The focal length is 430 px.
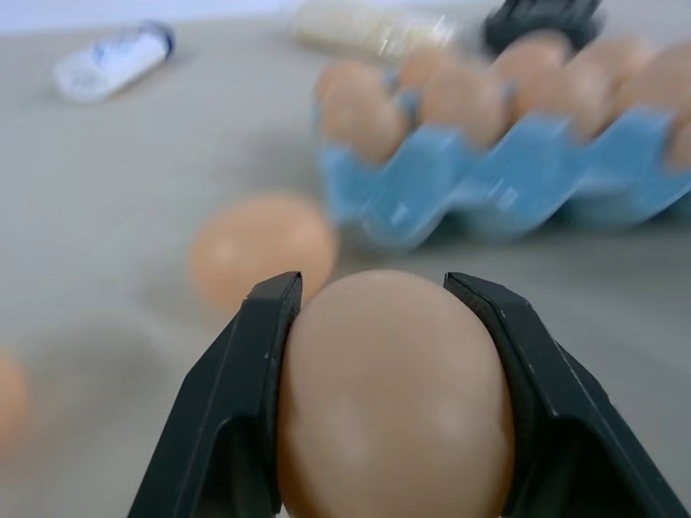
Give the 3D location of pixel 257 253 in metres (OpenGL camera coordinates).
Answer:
(-0.025, 0.002, -0.124)

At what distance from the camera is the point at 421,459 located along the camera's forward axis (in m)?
0.058

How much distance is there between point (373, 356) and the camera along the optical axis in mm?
66

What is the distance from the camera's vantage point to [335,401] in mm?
63

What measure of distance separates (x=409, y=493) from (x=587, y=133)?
18.2 centimetres

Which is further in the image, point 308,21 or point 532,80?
point 308,21

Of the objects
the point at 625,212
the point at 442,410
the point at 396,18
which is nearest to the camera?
the point at 442,410

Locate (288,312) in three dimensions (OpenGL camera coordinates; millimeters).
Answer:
(-11, -10, -82)

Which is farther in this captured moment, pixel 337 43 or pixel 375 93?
pixel 337 43

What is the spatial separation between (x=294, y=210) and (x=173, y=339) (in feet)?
0.195

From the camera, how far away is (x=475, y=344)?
69 mm

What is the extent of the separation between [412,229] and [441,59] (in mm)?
114

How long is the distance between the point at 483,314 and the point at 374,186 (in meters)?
0.102

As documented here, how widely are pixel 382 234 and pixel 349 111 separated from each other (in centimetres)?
6.6

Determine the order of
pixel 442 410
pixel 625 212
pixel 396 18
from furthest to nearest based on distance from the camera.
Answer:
pixel 396 18, pixel 625 212, pixel 442 410

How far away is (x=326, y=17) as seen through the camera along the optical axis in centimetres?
43.3

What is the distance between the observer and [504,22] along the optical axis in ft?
1.254

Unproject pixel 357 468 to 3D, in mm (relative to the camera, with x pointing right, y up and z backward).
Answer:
(2, -29, -59)

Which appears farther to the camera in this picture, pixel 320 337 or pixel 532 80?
pixel 532 80

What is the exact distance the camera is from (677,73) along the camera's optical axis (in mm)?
200

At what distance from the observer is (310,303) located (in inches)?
3.22

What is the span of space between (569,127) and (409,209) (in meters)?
0.082

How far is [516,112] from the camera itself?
0.195 metres
